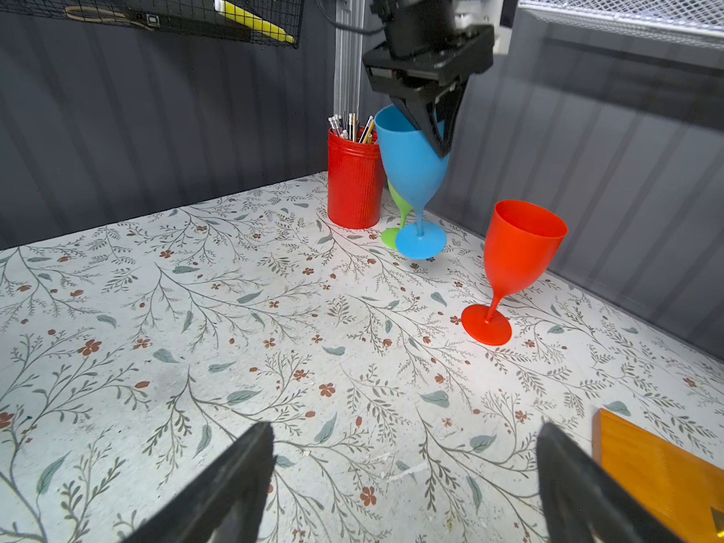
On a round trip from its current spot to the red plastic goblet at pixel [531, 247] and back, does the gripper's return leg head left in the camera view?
yes
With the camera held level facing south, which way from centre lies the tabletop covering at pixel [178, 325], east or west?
east
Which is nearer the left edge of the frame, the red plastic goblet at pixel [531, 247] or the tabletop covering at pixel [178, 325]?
the tabletop covering
